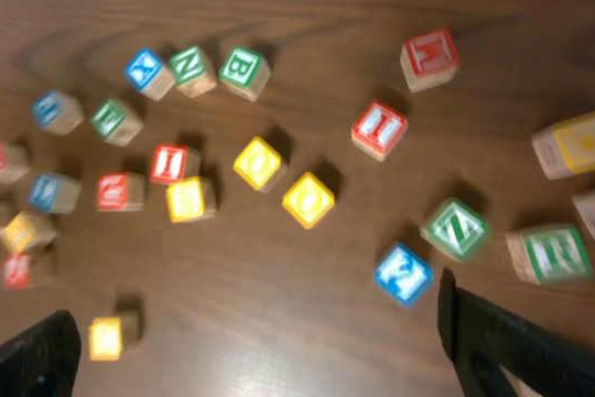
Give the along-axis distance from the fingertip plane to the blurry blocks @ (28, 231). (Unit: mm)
Around 233 millimetres.

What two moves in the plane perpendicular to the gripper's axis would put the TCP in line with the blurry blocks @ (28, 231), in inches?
Left 8.6 inches and down 4.2 inches.

